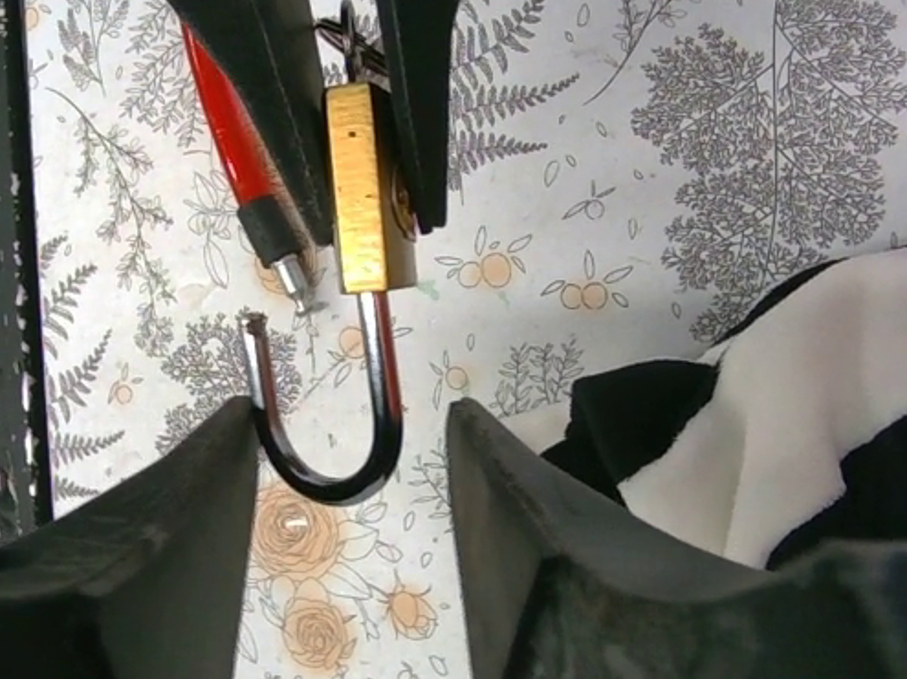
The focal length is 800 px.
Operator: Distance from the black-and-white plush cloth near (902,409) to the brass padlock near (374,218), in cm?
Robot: about 16.1 centimeters
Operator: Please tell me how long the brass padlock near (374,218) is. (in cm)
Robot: about 3.0 centimeters
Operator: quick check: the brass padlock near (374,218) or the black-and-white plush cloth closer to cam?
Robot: the brass padlock
